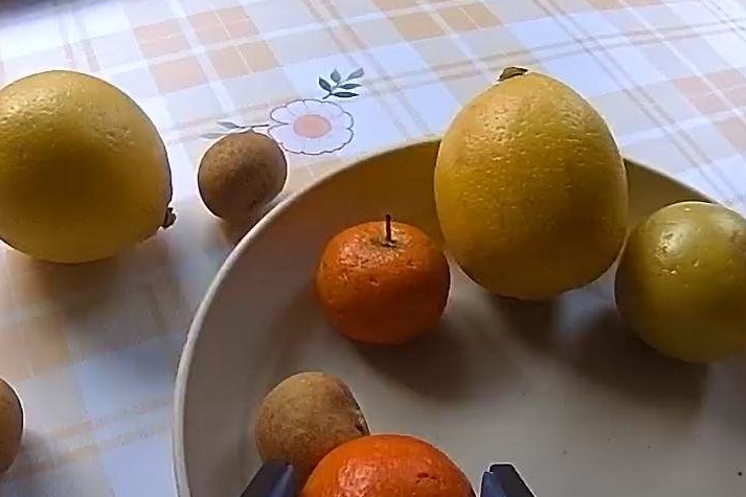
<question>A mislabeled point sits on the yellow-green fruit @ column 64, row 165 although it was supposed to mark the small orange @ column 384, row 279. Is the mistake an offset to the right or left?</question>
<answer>left</answer>
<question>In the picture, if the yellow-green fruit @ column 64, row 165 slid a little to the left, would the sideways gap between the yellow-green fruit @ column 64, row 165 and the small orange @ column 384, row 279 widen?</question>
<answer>yes</answer>
